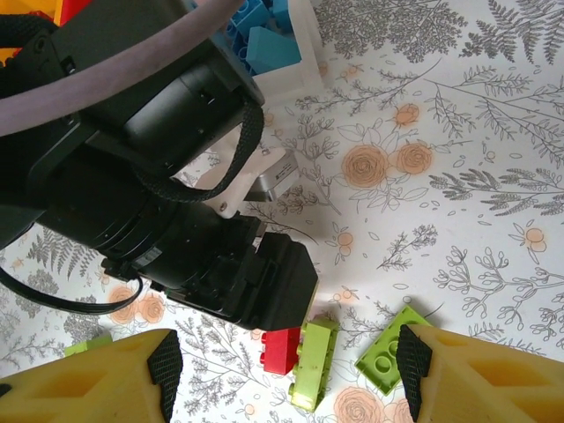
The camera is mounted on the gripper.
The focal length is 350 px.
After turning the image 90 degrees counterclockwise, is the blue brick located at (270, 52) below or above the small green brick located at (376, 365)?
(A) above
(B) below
(B) below
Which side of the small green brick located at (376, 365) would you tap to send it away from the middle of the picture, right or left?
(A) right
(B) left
(B) left
